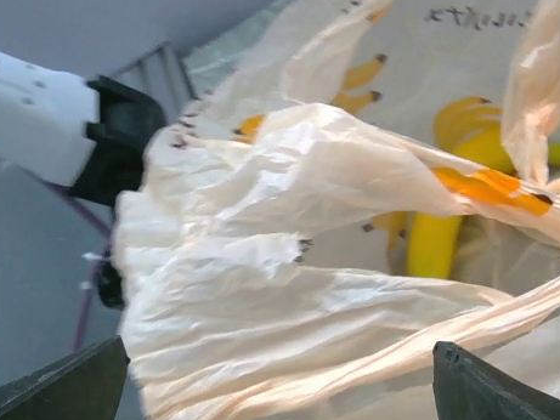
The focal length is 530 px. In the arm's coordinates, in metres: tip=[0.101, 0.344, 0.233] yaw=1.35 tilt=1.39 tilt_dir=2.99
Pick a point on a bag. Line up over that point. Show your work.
Bag: at (280, 336)
Spot straight below the gripper: (315, 386)
Gap right in the image ≈ -0.013 m
Gap up in the image ≈ 0.020 m
Image right, in the arm's axes = (cos(yaw), sin(yaw)) = (cos(1.35), sin(1.35)) = (0.219, 0.976)
Image up, in the arm's axes = (-sin(yaw), cos(yaw)) = (-0.976, 0.219)
Move = gap right × image right + gap up × image up = -0.013 × (0.219, 0.976) + 0.020 × (-0.976, 0.219) = (-0.022, -0.008) m
Goal = tip + move = (0.101, 0.344) + (-0.022, -0.008) = (0.079, 0.336) m
Length of the move = √((-0.022)² + (-0.008)²) = 0.023 m
Lined up to begin with (within 0.02 m)? 0.023 ≥ 0.02, so no
